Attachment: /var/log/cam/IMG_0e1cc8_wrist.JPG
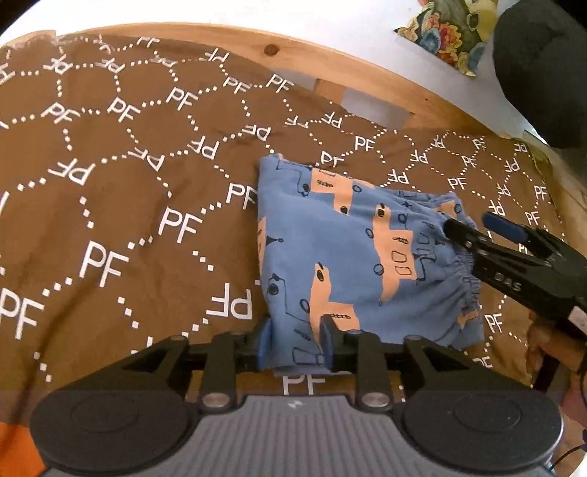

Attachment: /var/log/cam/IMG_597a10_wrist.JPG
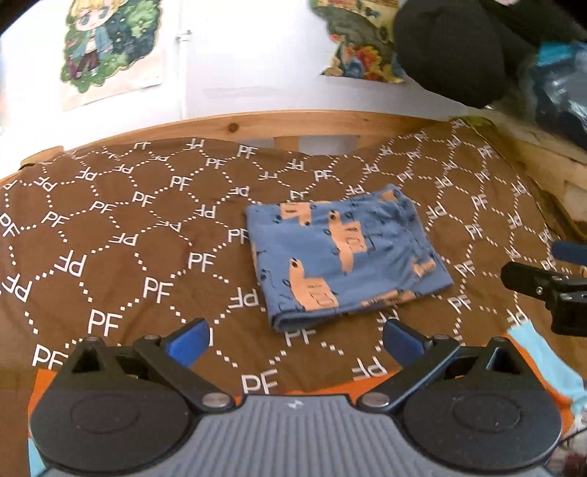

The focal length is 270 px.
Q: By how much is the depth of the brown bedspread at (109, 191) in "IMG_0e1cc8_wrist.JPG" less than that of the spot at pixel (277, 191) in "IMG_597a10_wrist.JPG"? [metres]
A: 0.292 metres
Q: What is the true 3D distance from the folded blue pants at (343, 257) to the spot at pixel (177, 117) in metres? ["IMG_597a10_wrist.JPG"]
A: 0.466 metres
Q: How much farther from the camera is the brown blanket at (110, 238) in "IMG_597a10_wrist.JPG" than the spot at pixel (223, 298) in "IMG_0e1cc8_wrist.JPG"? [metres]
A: 0.071 metres
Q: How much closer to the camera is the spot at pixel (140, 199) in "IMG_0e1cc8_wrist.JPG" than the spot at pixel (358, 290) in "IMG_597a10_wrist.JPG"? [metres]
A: 0.104 metres
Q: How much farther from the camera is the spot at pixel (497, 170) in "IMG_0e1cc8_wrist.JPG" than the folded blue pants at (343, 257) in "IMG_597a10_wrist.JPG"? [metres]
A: 0.069 metres
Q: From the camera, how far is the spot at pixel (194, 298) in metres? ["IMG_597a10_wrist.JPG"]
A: 0.283 metres
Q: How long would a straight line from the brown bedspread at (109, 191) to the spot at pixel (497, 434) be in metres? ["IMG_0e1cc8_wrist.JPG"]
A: 0.236 metres
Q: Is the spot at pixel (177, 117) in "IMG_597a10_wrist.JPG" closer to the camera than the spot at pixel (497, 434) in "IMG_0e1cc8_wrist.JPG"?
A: no
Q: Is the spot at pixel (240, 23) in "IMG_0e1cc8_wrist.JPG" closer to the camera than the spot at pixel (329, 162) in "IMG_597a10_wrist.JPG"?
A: yes
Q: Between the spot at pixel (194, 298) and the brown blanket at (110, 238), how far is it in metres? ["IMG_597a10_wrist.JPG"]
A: 0.125 metres
